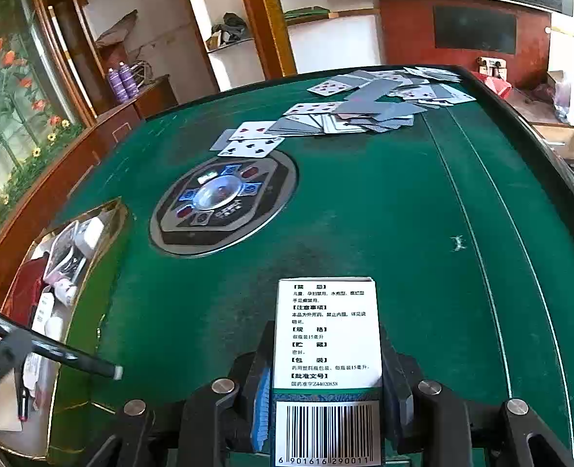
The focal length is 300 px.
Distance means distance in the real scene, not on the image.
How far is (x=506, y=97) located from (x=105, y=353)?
167.3 cm

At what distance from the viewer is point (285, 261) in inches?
9.89

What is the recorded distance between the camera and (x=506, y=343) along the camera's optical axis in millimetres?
148

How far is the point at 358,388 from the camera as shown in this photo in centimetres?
8.0

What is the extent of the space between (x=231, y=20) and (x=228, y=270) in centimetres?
152.6

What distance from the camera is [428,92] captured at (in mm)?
426

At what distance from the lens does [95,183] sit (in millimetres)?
535

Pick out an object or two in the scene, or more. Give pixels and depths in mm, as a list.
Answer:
- green felt table (376, 228): 251 mm

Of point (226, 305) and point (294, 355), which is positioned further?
point (226, 305)

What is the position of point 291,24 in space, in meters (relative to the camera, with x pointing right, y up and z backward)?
(-0.010, 1.083, -1.277)

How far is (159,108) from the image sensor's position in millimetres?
1533

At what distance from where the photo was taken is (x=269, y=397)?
8.3cm

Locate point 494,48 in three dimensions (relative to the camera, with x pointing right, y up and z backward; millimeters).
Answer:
(1108, 1078, -1132)

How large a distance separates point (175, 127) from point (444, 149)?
54.2 centimetres

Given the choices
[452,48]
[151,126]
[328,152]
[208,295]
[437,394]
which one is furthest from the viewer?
[452,48]

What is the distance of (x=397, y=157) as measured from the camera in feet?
1.032

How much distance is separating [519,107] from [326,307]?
1686 millimetres

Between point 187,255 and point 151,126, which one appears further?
point 151,126
